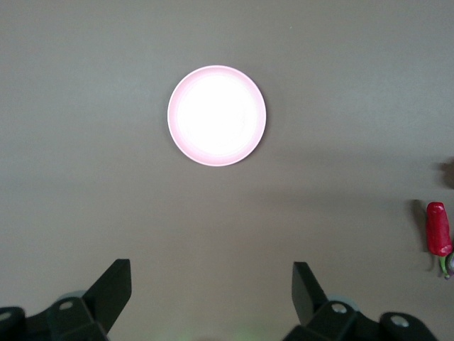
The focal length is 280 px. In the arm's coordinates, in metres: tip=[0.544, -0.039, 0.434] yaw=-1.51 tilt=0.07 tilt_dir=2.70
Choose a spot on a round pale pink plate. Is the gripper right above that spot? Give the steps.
Round pale pink plate: pixel (216, 113)
Going straight down, the gripper lands at: (231, 171)
Gap right in the picture ≈ -0.030 m
Gap up in the picture ≈ 0.123 m
Picture right, in the arm's axes = (cos(yaw), sin(yaw)) = (cos(-1.51), sin(-1.51)) = (0.061, -0.998)
Picture up, in the arm's axes = (-sin(yaw), cos(yaw)) = (0.998, 0.061)
Move = gap right × picture right + gap up × picture up = -0.030 × (0.061, -0.998) + 0.123 × (0.998, 0.061) = (0.121, 0.037) m
Goal = tip + move = (0.544, -0.039) + (0.121, 0.037) = (0.665, -0.002) m
Length of the move = √(0.121² + 0.037²) = 0.127 m
Lined up (within 0.02 m)? 0.127 ≥ 0.02, so no
